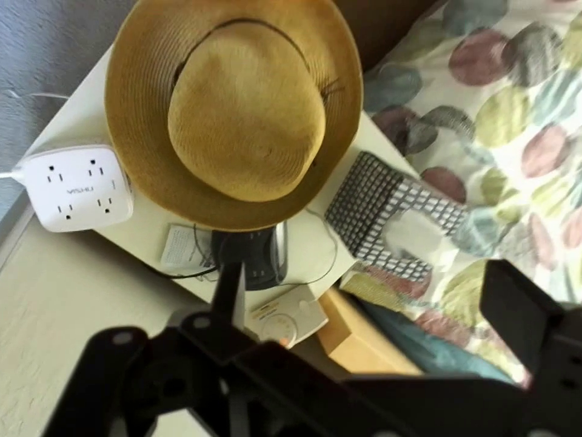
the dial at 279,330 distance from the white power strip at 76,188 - 33.5 cm.
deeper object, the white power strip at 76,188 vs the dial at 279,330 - The dial.
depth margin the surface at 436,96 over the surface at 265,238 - 36.9 cm.
